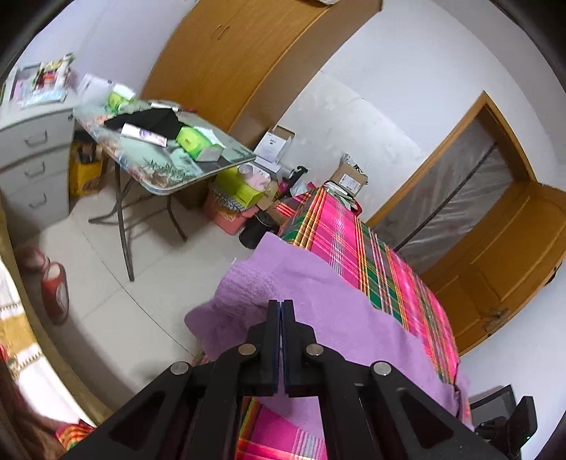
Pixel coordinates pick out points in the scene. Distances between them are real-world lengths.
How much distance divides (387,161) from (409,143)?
209 millimetres

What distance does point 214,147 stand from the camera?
0.574m

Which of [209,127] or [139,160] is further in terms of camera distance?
[209,127]

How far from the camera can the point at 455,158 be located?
4.053 ft

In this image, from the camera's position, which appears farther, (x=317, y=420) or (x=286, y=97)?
(x=286, y=97)

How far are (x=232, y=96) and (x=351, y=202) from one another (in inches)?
37.97

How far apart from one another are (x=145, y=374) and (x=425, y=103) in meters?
2.067

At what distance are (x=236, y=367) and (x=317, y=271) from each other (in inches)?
7.70

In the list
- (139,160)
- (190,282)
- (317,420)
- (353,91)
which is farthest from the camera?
(353,91)

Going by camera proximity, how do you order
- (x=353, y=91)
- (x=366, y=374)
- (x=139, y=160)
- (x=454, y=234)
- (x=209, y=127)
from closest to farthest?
(x=366, y=374)
(x=139, y=160)
(x=209, y=127)
(x=353, y=91)
(x=454, y=234)

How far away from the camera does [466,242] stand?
4.513 ft

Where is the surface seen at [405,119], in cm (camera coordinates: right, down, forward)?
(82.2, -85.3, 107.7)

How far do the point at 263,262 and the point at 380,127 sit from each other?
142.7 cm

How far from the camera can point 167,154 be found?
504 millimetres

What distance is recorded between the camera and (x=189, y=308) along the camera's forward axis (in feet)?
2.830

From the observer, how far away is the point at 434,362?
1.172 ft

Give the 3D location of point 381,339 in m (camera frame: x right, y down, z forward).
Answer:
(0.134, 0.122, 0.250)

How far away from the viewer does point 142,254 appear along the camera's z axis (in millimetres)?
873

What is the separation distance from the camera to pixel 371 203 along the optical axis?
1.416 metres

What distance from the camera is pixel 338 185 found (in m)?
1.309

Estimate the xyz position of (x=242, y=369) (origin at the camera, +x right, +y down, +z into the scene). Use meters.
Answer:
(-0.014, 0.044, 0.068)

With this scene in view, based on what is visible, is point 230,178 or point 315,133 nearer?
point 230,178

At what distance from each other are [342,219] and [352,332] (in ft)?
1.280
